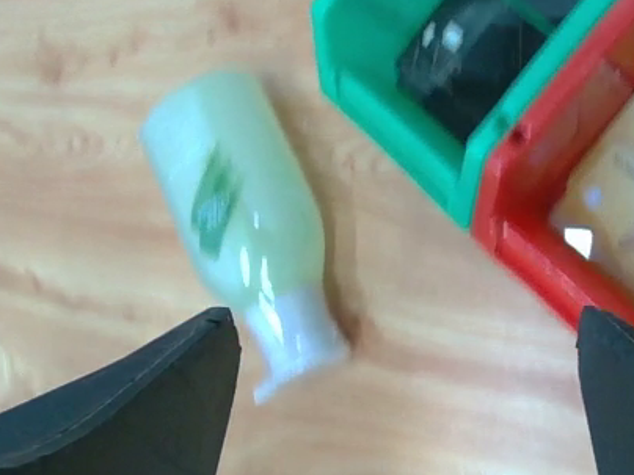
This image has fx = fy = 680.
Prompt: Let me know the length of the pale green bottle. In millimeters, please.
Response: 179 mm.

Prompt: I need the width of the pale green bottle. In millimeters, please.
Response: 75 mm.

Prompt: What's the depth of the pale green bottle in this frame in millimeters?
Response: 368 mm.

